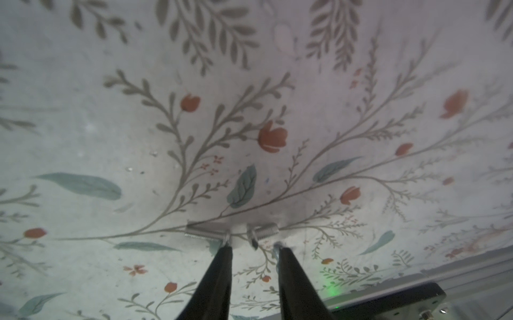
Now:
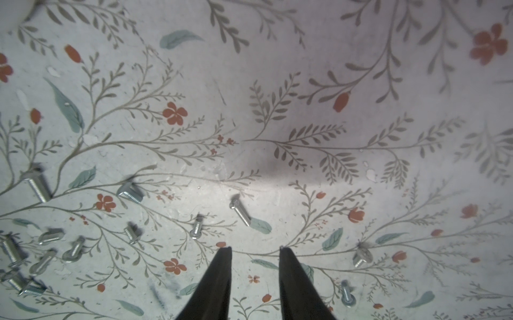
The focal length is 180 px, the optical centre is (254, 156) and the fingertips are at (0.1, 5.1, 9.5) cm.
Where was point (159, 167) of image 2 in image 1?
out of view
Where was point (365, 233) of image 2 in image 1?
[294, 168]
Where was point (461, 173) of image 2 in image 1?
[454, 23]
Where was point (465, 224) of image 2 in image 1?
[445, 128]
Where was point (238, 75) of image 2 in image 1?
out of view
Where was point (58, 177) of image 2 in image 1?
out of view
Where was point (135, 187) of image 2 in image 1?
out of view
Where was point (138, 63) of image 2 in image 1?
out of view
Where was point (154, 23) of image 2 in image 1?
out of view
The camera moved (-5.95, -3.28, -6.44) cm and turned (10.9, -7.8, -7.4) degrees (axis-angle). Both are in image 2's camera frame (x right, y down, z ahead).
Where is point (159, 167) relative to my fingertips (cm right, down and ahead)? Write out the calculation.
In image 1: out of view, so can't triangulate
Depth by eye ≈ 12.5 cm
Right of the camera = (x − centre x) × depth ÷ focal length = (159 − 254) × 12.5 ÷ 180 = -6.6 cm
Down from the camera = (y − centre y) × depth ÷ focal length = (167 − 156) × 12.5 ÷ 180 = 0.8 cm
From the fingertips = (right, down, depth) − fingertips = (-6.6, 0.8, 12.5) − (0.1, 5.1, 9.5) = (-6.7, -4.3, 3.0) cm
Between the fingers? no
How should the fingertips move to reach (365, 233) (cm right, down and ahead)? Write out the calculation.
In image 1: (294, 168)
Lens distortion: small
Without the rotation = (294, 168) rotated by (-10.9, 7.8, 7.4) degrees = (318, 212)
Shift in x = 318 − 365 = -47 px
Pixels from centre = 318 − 254 = 64 px
Depth = (focal length × move right − pixels from centre × move ahead) ÷ shift = (180 × (-5.95) − 64 × (-6.44)) ÷ (-47) = (-1071 − (-412.16)) ÷ (-47) = -658.84 ÷ (-47) = 14.0 cm
Right of the camera ≈ 8.7 cm
Down from the camera ≈ 5.6 cm
From the fingertips = (right, down, depth) − fingertips = (8.7, 5.6, 14.0) − (0.1, 5.1, 9.5) = (8.6, 0.5, 4.5) cm
Between the fingers? no
